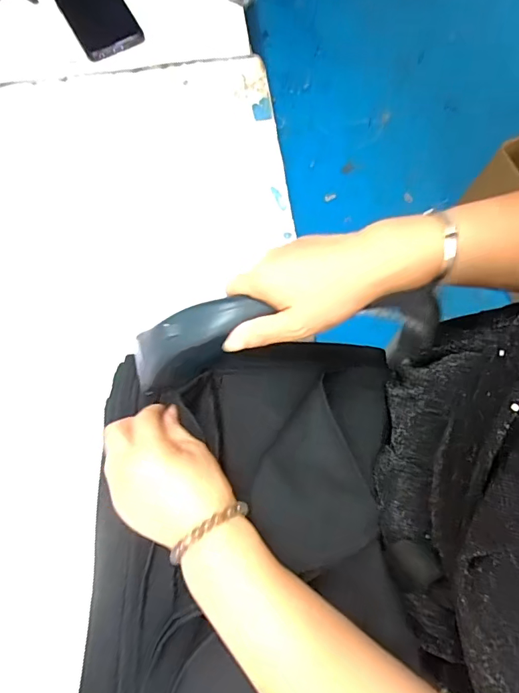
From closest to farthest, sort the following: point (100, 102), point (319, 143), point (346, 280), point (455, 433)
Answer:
1. point (455, 433)
2. point (346, 280)
3. point (100, 102)
4. point (319, 143)

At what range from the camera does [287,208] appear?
1.650ft

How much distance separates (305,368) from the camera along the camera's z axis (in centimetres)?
41.2

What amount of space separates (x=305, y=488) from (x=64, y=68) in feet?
1.845

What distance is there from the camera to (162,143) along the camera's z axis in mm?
583

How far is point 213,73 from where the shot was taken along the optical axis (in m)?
0.550

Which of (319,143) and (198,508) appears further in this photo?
(319,143)

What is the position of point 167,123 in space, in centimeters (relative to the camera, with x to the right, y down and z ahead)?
(-11.8, -28.5, 57.4)

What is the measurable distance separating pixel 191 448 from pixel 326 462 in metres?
0.112

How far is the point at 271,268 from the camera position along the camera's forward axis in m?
0.345

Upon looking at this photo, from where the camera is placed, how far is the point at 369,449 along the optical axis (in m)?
0.382

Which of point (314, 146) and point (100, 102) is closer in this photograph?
point (100, 102)

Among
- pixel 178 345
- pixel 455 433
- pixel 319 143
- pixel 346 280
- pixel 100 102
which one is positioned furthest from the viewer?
pixel 319 143

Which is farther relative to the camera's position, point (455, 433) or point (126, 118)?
point (126, 118)

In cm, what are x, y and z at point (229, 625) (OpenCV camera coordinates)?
(-2.1, 18.8, 31.1)

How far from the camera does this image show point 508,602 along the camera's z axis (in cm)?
15.8

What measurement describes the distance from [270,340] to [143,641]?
264 mm

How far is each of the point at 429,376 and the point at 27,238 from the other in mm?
544

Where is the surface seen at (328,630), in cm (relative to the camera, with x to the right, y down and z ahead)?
(4.4, 17.9, 29.0)

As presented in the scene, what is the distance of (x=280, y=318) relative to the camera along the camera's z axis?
0.338 meters

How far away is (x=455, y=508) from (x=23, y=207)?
61.2cm

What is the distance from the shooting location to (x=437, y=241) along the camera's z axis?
0.317m

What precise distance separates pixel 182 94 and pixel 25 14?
245 millimetres
